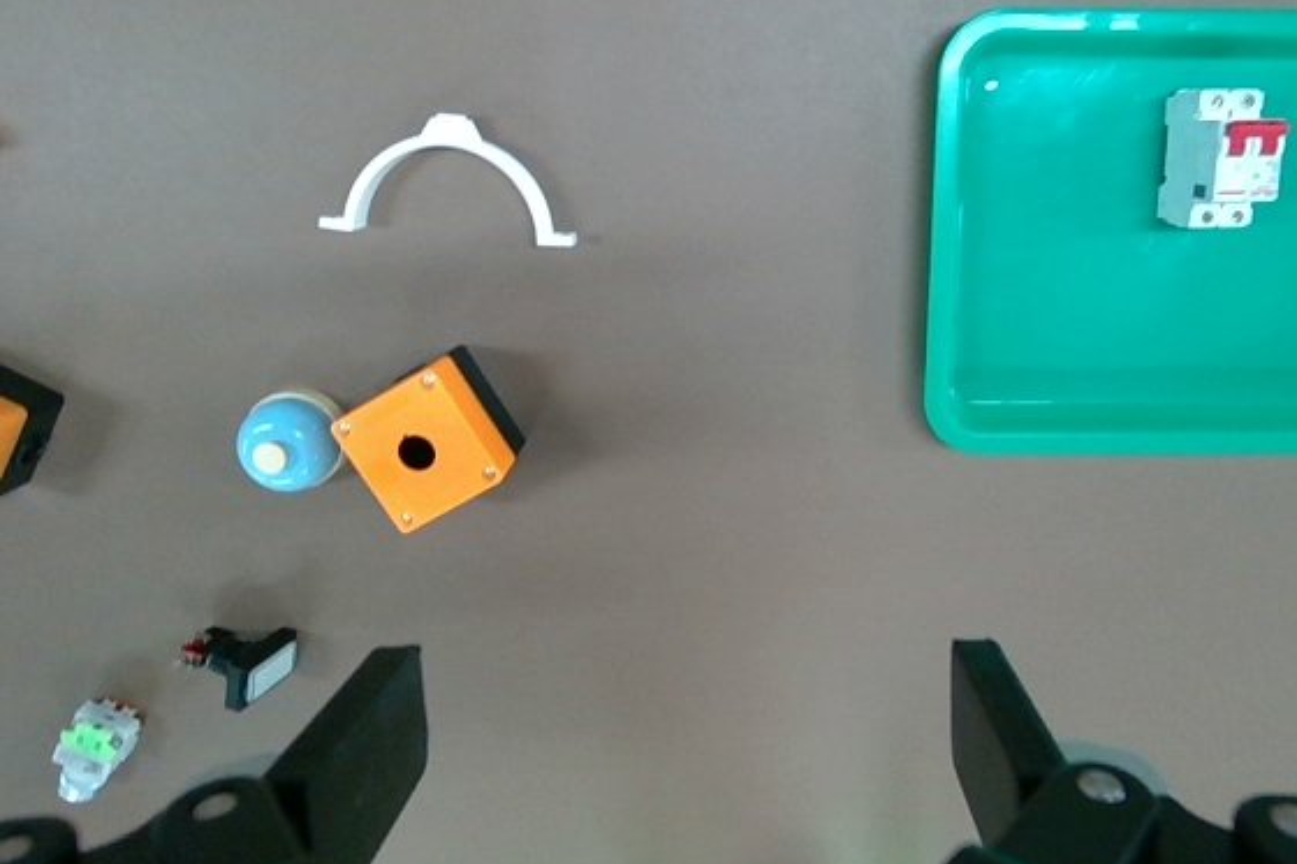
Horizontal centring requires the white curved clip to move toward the right.
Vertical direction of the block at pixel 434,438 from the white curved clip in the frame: down
